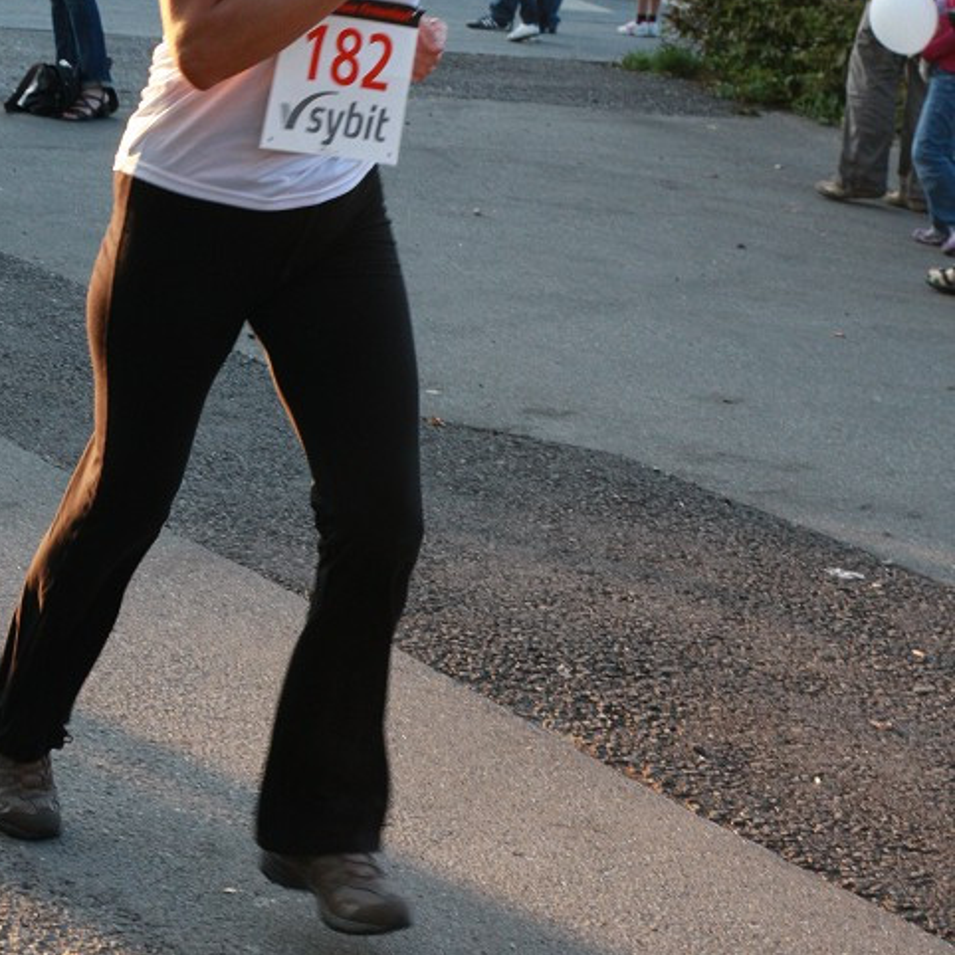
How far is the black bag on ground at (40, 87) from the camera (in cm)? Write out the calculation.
Endpoints: (4, 101), (74, 101)
Real span ≈ 35.2 cm
Apparent span = 74 − 4 = 70 px
Focal length ≈ 2330 px
Depth = focal length × real span ÷ apparent span = 2330 × 35.2 ÷ 70 = 1171.7 cm
